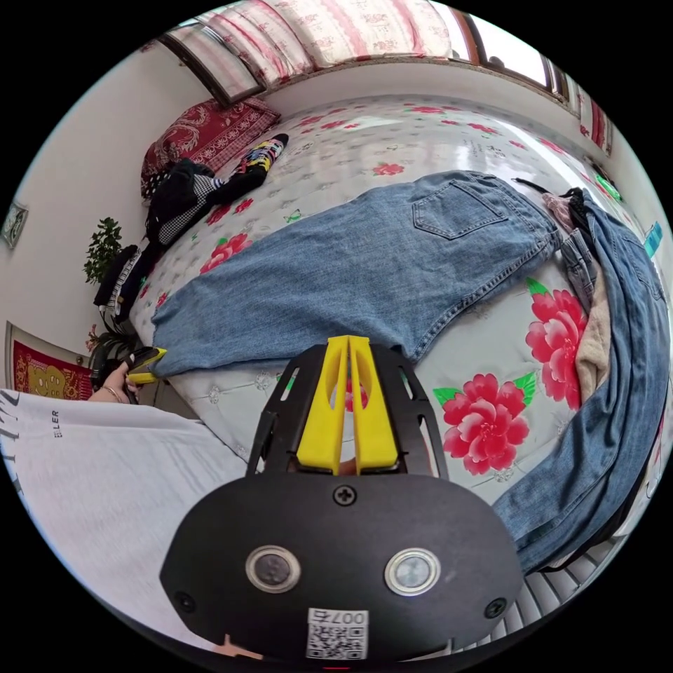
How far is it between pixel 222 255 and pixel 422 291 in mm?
558

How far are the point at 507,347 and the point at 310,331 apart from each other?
1.033 feet

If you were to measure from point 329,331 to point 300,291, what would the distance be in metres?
0.101

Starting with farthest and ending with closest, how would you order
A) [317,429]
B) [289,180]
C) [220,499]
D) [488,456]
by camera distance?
[289,180], [488,456], [317,429], [220,499]

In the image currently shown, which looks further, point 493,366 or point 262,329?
point 262,329

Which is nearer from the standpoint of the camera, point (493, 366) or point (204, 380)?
point (493, 366)

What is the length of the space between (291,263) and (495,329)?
377mm

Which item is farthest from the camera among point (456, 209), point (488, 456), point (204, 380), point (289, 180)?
point (289, 180)

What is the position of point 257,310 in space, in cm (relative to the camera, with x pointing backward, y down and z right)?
(-36.2, -6.6, -15.7)

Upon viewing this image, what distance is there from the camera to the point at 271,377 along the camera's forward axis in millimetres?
328

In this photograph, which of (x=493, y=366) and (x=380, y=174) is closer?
(x=493, y=366)

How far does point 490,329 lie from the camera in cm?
25.2

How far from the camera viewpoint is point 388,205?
1.102 ft

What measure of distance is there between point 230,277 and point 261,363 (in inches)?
9.37

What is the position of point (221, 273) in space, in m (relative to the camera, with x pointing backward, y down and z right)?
(-0.428, -0.179, -0.292)

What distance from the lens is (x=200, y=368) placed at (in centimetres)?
38.6

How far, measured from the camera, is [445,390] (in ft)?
0.823

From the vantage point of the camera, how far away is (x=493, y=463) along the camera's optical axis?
7.77 inches

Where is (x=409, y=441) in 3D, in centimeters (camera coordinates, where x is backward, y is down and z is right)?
(-6.2, 3.4, 2.5)

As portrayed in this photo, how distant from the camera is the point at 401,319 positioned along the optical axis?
277 millimetres

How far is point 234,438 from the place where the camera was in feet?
1.047

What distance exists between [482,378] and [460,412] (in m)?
0.059

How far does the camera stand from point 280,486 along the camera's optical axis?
0.152 ft
